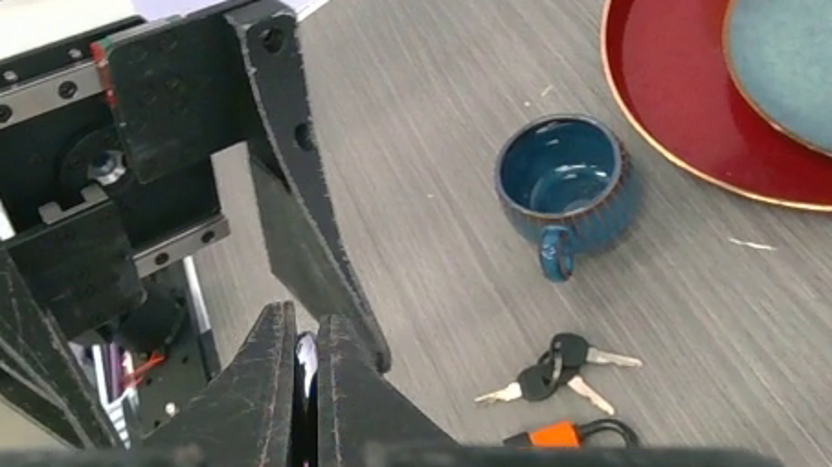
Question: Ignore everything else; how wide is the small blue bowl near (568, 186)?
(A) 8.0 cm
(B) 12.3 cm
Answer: (A)

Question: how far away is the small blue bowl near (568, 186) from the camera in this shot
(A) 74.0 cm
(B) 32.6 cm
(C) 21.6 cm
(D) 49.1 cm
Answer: (D)

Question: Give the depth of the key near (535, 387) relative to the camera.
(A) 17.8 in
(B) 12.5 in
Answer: (A)

